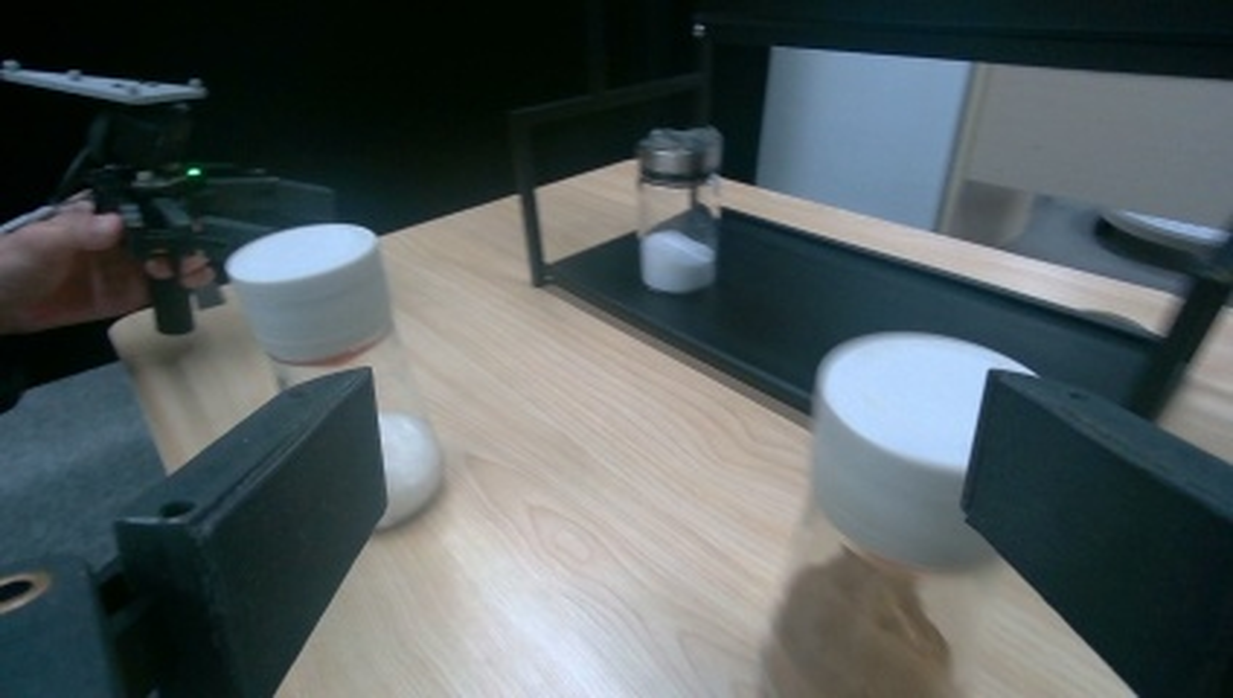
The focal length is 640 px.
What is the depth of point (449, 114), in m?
1.097
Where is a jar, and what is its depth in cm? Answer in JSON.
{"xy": [679, 152], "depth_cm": 46.1}
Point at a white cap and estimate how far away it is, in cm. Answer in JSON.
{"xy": [900, 379], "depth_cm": 16.6}
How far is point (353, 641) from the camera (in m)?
0.274
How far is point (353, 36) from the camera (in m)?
0.966
